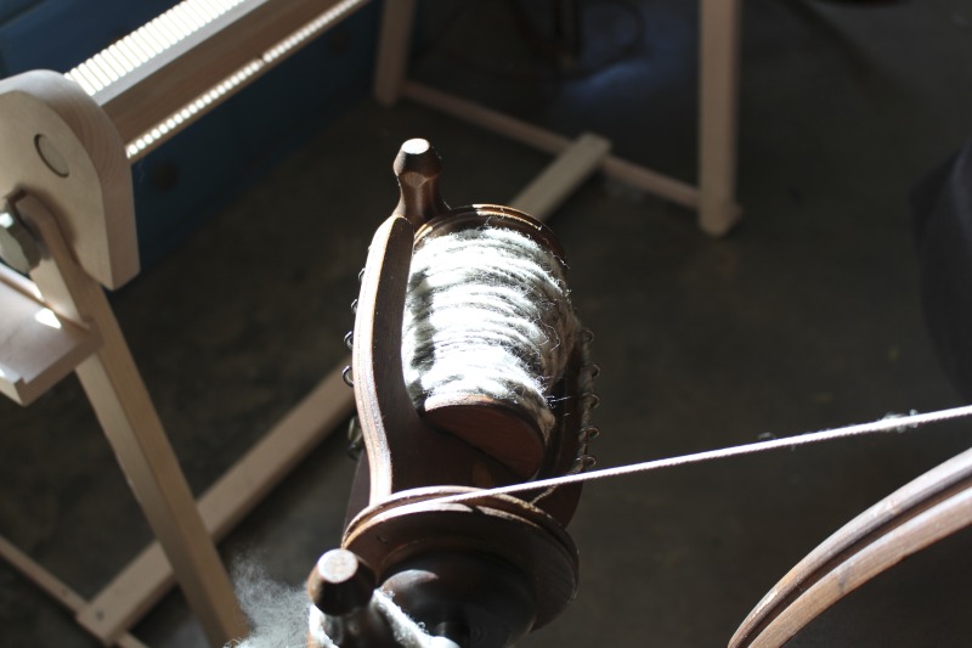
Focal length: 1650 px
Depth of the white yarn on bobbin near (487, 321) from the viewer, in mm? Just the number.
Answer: 696
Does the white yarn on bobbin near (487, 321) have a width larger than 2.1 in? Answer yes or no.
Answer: Yes
